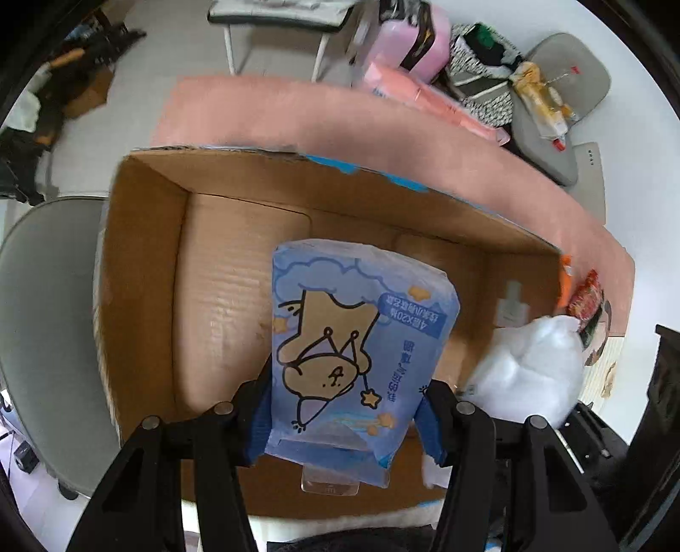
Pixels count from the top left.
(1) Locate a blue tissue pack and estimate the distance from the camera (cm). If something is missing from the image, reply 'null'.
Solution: (357, 339), 7.8 centimeters
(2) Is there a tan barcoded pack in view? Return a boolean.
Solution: false
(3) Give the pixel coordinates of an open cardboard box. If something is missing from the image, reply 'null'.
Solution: (238, 289)
